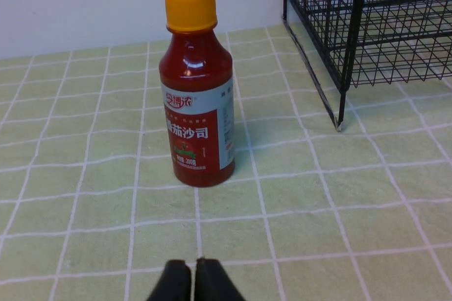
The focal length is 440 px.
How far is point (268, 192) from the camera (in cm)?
33.6
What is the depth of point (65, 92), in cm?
48.7
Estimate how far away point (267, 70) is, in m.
0.473
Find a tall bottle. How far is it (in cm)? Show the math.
Location: (197, 61)
Edges: (162, 94), (233, 91)
Span in pixels = √((233 − 162)² + (94 − 91)²) = 71 px
True span ≈ 4.8 cm
Distance from the camera = focal length × true span / span in pixels = 440 × 4.8 / 71 = 29.7 cm
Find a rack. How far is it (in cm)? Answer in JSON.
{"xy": [386, 40], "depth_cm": 45.5}
